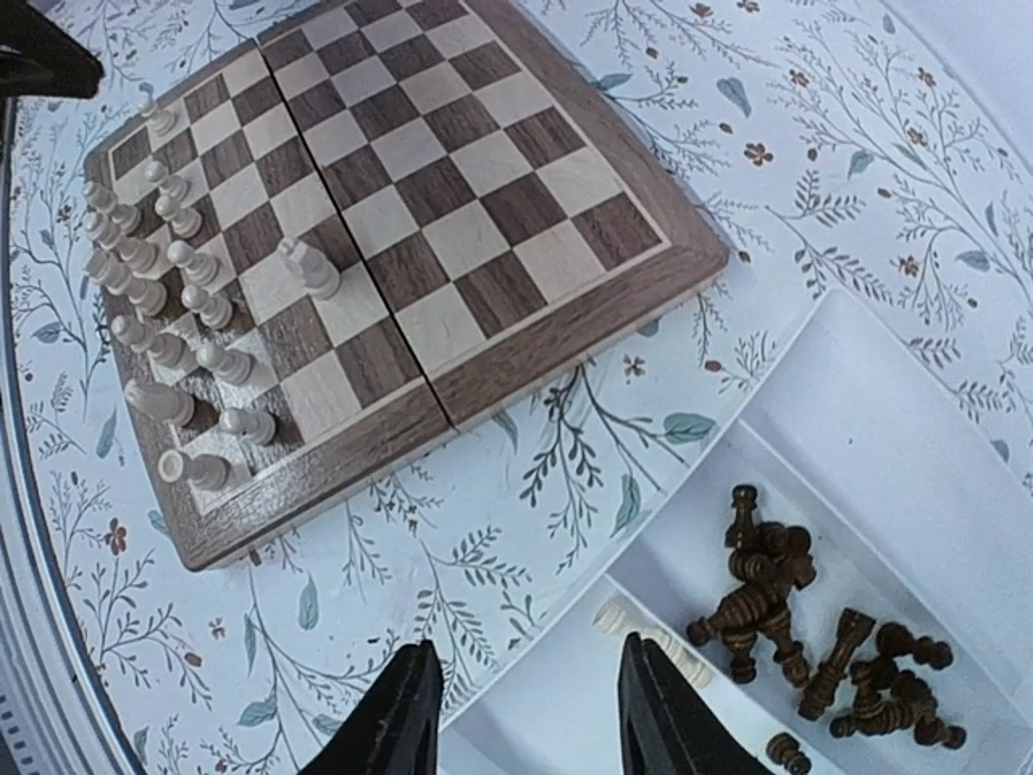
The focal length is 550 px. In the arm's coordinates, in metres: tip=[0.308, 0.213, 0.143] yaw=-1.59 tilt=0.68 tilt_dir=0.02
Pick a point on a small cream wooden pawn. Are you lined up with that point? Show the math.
Small cream wooden pawn: pixel (205, 472)
Where the gripper would land if it went straight down: (537, 581)
Offset right in the image ≈ -0.138 m
Offset up in the image ≈ 0.044 m
Image right, in the arm's axes = (cos(yaw), sin(yaw)) = (cos(-1.59), sin(-1.59)) = (-0.019, -1.000)
Image up, in the arm's axes = (-sin(yaw), cos(yaw)) = (1.000, -0.019)
Move = offset right · image right + offset up · image up = -0.138 · (-0.019, -1.000) + 0.044 · (1.000, -0.019) = (0.047, 0.137) m
Goal = tip + move = (0.308, 0.213) + (0.047, 0.137) = (0.355, 0.350) m
Distance to move = √(0.047² + 0.137²) = 0.145 m
Lined up (within 0.02 m)? 0.145 ≥ 0.02, so no
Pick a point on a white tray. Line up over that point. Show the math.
White tray: pixel (859, 451)
Where the gripper would land if it went straight down: (537, 581)
Offset right in the image ≈ 0.157 m
Offset up in the image ≈ 0.048 m
Image right, in the arm's axes = (cos(yaw), sin(yaw)) = (cos(-1.59), sin(-1.59)) = (-0.019, -1.000)
Image up, in the arm's axes = (-sin(yaw), cos(yaw)) = (1.000, -0.019)
Move = offset right · image right + offset up · image up = 0.157 · (-0.019, -1.000) + 0.048 · (1.000, -0.019) = (0.045, -0.158) m
Goal = tip + move = (0.308, 0.213) + (0.045, -0.158) = (0.353, 0.055) m
Distance to move = √(0.045² + (-0.158)²) = 0.164 m
Lined up to begin with (within 0.02 m)? 0.164 ≥ 0.02, so no
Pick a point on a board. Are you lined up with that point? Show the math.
Board: pixel (501, 226)
Where the gripper would land if it went straight down: (537, 581)
Offset right in the image ≈ -0.010 m
Offset up in the image ≈ 0.152 m
Image right, in the arm's axes = (cos(yaw), sin(yaw)) = (cos(-1.59), sin(-1.59)) = (-0.019, -1.000)
Image up, in the arm's axes = (-sin(yaw), cos(yaw)) = (1.000, -0.019)
Move = offset right · image right + offset up · image up = -0.010 · (-0.019, -1.000) + 0.152 · (1.000, -0.019) = (0.152, 0.007) m
Goal = tip + move = (0.308, 0.213) + (0.152, 0.007) = (0.460, 0.220) m
Distance to move = √(0.152² + 0.007²) = 0.152 m
Lined up (within 0.02 m)? 0.152 ≥ 0.02, so no
